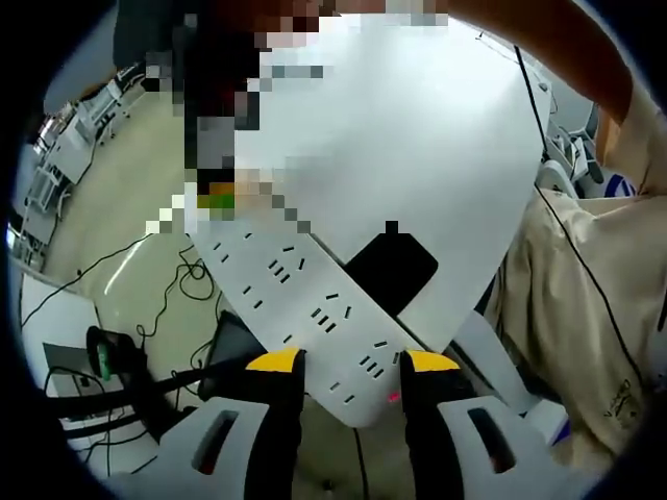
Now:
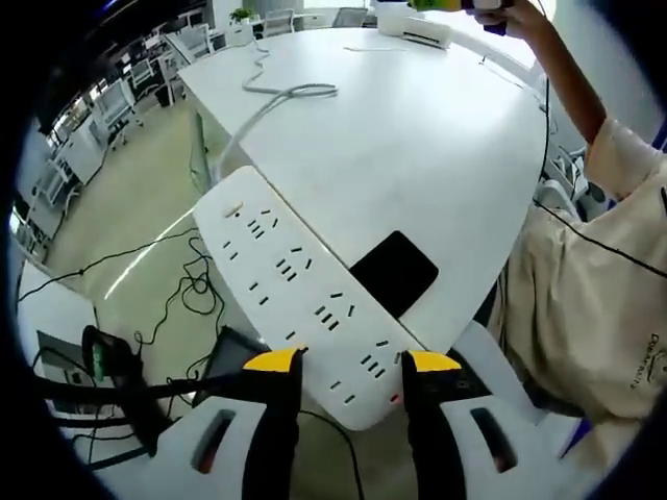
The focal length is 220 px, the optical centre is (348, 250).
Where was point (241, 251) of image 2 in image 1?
[231, 253]
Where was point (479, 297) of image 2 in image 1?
[479, 291]
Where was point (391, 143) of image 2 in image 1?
[386, 123]
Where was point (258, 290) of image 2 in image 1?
[252, 293]
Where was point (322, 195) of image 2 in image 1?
[313, 185]
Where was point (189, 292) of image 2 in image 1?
[186, 279]
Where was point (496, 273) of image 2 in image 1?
[496, 267]
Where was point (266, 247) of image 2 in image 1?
[256, 247]
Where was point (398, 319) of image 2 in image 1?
[396, 317]
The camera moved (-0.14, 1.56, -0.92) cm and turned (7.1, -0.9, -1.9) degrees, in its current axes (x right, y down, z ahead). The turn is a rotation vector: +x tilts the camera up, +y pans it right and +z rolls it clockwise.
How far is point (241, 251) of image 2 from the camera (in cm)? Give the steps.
Match in image 1: (231, 253)
Lens distortion: too large to triangulate
Depth ≈ 14.7 cm
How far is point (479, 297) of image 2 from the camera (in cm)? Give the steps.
Match in image 1: (479, 291)
Lens distortion: too large to triangulate
Depth ≈ 15.7 cm
